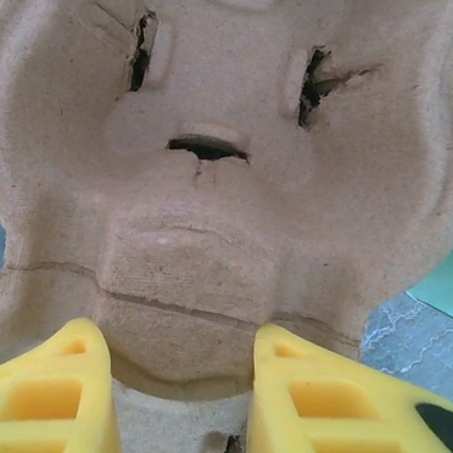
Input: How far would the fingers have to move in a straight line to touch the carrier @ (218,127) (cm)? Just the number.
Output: 4.8
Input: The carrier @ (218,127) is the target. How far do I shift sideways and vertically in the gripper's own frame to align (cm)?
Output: right 0.7, up 3.4
